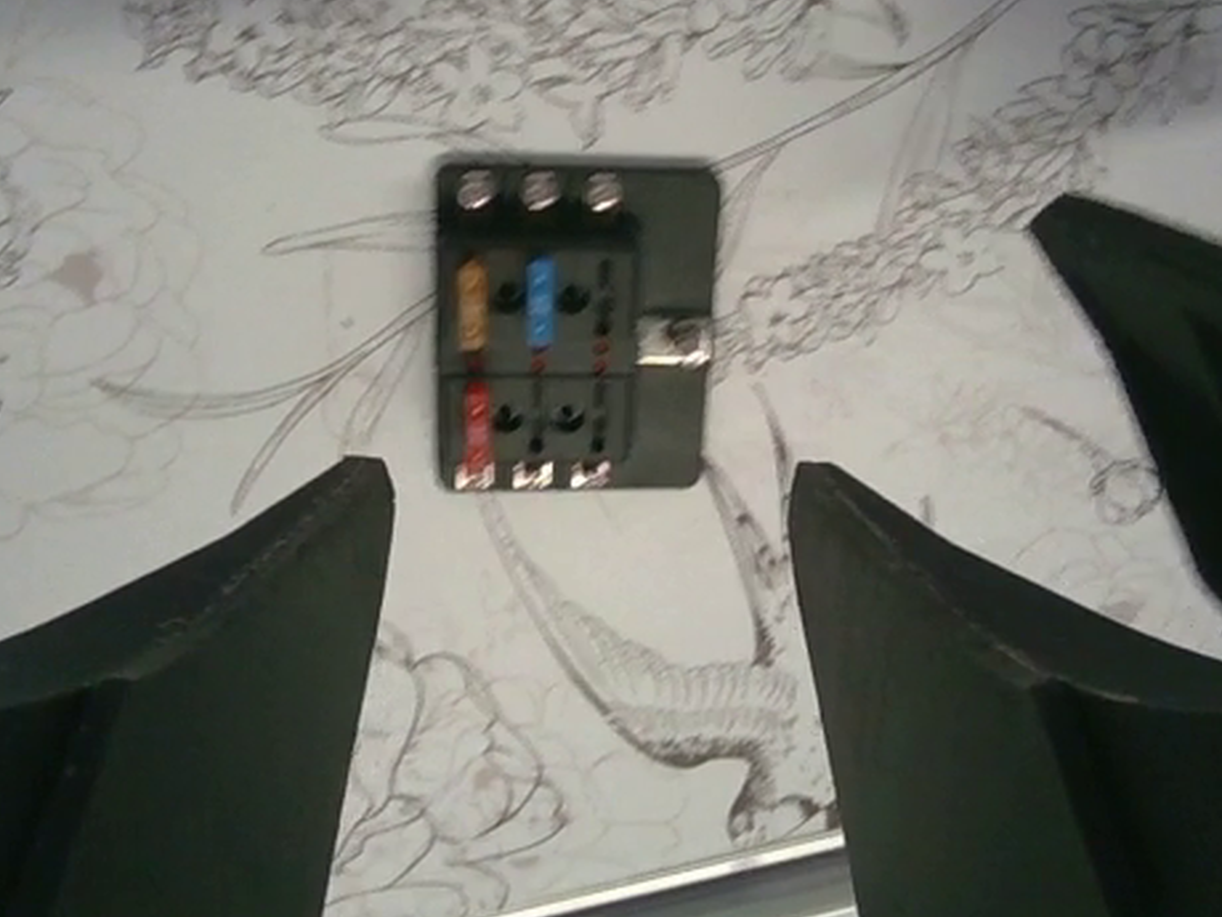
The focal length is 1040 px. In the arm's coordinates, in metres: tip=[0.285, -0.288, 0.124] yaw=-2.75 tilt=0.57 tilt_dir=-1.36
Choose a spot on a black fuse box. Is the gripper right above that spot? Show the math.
Black fuse box: pixel (575, 264)
Spot straight below the gripper: (523, 310)
Error right in the picture ≈ 0.012 m
Error up in the picture ≈ 0.009 m
Picture right, in the arm's axes = (cos(yaw), sin(yaw)) = (cos(-2.75), sin(-2.75)) = (-0.924, -0.382)
Picture up, in the arm's axes = (-sin(yaw), cos(yaw)) = (0.382, -0.924)
Move = error right × picture right + error up × picture up = 0.012 × (-0.924, -0.382) + 0.009 × (0.382, -0.924) = (-0.008, -0.013) m
Goal = tip + move = (0.285, -0.288) + (-0.008, -0.013) = (0.277, -0.301) m
Distance to move = √((-0.008)² + (-0.013)²) = 0.015 m
Lined up (within 0.02 m)? 0.015 < 0.02, so yes
